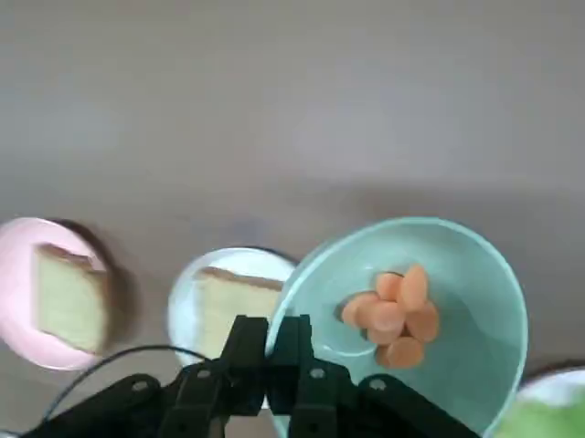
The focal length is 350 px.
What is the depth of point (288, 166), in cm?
36.5
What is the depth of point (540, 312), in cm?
32.4
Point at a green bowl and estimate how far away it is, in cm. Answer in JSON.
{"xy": [470, 371], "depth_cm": 16.2}
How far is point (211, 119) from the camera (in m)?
0.379
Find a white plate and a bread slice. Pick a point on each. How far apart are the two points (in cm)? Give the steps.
White plate: at (254, 262), depth ~ 38.3 cm
Bread slice: at (71, 289), depth ~ 40.8 cm
Gap in the image plane ~ 21.9 cm
Depth gap = 40.8 - 38.3 = 2.5 cm
Distance = sqrt(gap in the image plane**2 + depth gap**2) = sqrt(21.9**2 + 2.5**2) = 22.0 cm
